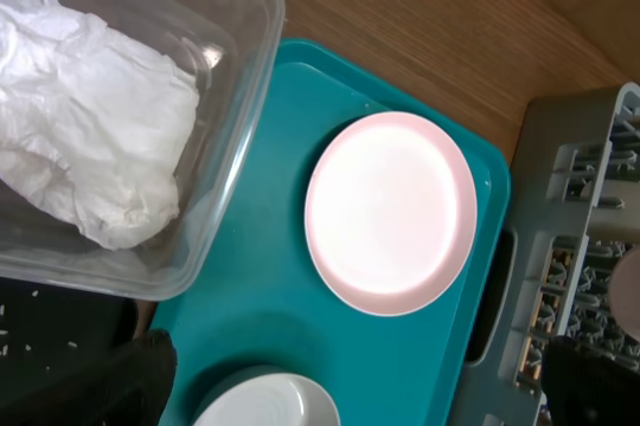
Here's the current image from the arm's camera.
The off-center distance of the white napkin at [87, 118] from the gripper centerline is 6.5 in to the left.
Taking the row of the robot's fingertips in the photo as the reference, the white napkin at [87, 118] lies above it.
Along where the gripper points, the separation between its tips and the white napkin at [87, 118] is 6.3 in.
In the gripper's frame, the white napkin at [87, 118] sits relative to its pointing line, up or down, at 0.9 in up.
